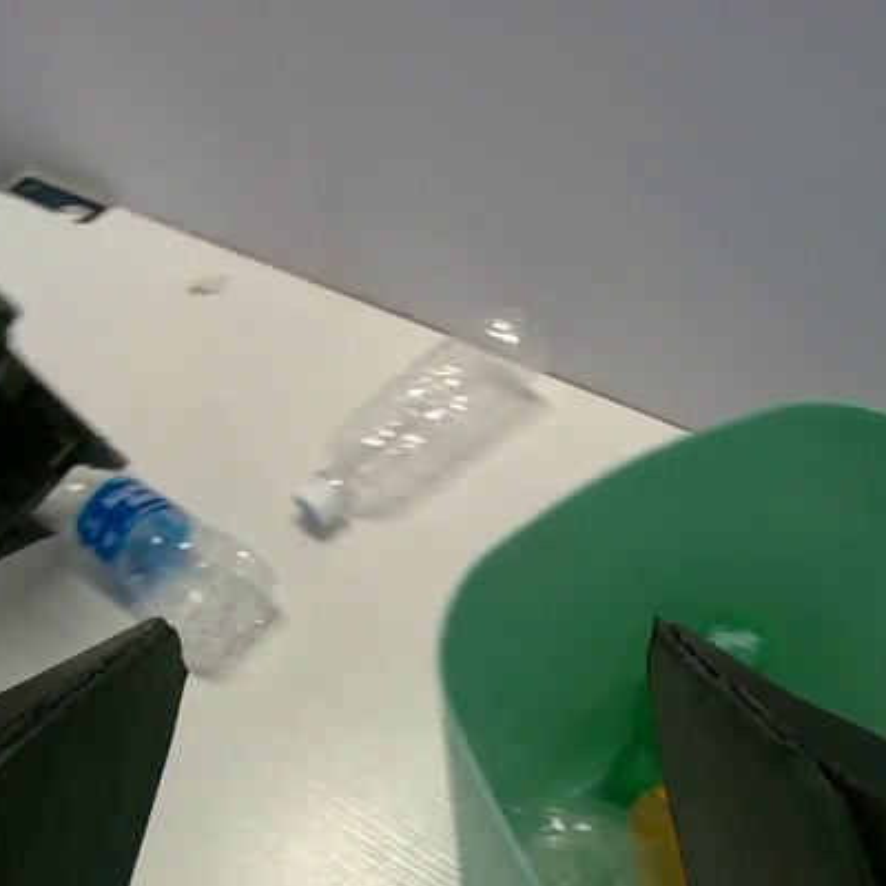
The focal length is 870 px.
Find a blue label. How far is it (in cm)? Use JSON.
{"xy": [122, 503], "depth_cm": 51.1}
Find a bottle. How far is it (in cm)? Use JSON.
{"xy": [171, 565], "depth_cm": 54.2}
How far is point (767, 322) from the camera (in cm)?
55.5
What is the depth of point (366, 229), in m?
0.675
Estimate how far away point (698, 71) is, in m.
0.471
